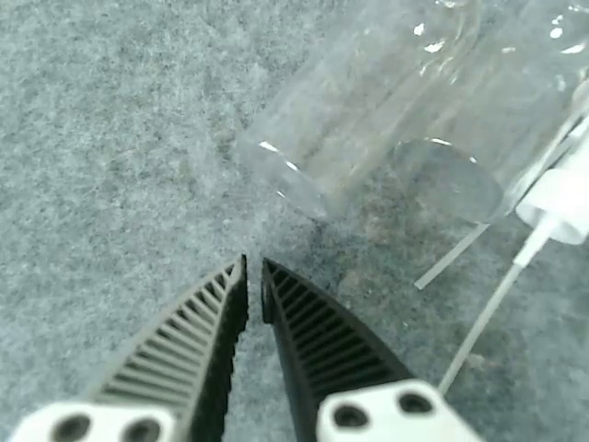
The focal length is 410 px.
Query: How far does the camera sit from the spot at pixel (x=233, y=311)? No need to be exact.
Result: ~0.11 meters
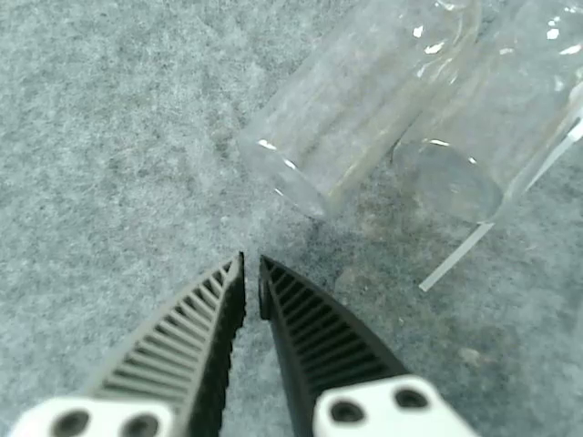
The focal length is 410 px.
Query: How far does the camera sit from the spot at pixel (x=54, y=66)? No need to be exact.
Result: ~0.17 meters
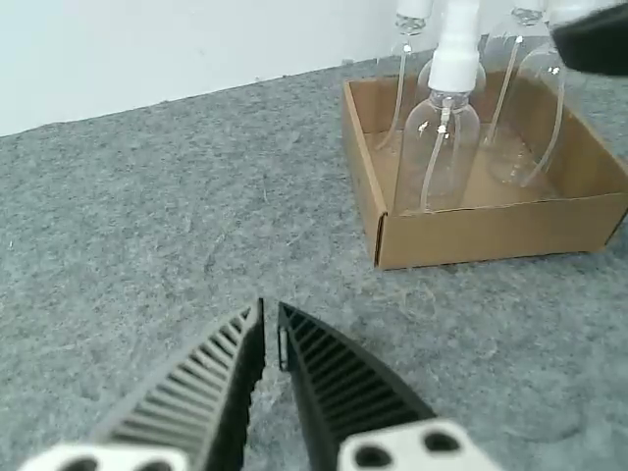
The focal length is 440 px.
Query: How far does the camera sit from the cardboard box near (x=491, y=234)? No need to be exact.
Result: ~0.29 meters
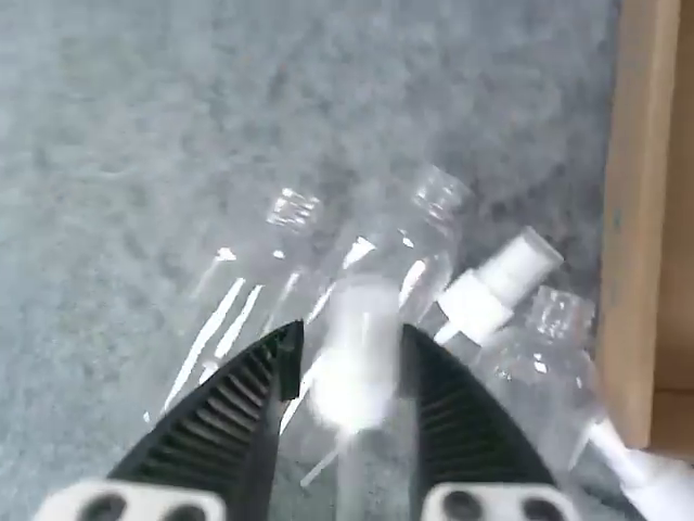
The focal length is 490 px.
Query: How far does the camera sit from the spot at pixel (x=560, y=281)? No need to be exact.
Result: ~0.18 meters
